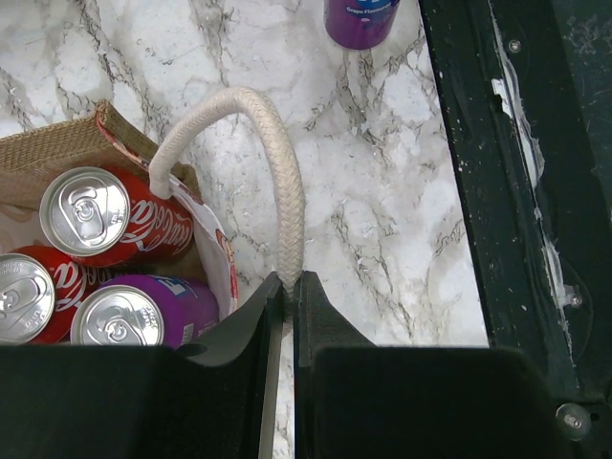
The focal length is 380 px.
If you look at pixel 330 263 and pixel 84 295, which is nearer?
pixel 84 295

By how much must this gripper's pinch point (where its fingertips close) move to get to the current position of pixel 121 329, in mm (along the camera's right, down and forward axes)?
(-101, 36, 66)

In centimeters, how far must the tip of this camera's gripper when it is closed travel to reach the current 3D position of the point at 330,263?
18.5

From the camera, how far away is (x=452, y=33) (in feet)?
1.170

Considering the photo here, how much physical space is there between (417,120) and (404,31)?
0.298 ft

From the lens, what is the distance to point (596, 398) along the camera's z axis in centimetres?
31.6

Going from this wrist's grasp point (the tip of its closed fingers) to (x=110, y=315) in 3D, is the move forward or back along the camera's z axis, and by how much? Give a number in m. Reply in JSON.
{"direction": "forward", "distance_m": 0.067}

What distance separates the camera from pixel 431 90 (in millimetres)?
349

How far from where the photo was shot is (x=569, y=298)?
32.5 cm

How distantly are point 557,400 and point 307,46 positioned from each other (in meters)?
0.387

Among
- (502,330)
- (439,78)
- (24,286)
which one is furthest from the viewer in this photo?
(439,78)

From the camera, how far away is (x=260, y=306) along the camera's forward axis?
0.104 m

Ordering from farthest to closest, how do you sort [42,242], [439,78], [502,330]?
1. [439,78]
2. [502,330]
3. [42,242]

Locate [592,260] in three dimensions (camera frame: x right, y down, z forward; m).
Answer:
(0.250, 0.023, 0.328)

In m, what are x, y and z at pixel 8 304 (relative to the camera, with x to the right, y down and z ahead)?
(-0.175, 0.040, 0.215)

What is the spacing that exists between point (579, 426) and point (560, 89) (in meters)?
0.300

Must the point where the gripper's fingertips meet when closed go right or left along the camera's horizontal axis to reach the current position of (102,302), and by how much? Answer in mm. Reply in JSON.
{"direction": "left", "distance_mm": 113}

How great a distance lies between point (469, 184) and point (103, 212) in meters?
0.295

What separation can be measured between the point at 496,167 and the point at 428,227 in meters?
0.085

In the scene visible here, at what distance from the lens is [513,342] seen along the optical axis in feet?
1.062

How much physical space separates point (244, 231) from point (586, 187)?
12.28 inches

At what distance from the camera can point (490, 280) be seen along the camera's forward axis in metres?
0.330

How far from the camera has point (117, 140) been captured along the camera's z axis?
205mm

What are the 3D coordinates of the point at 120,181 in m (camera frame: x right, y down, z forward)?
(-0.113, -0.032, 0.224)

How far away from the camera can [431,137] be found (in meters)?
0.344

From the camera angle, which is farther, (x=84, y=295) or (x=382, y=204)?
(x=382, y=204)

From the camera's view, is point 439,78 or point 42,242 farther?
point 439,78
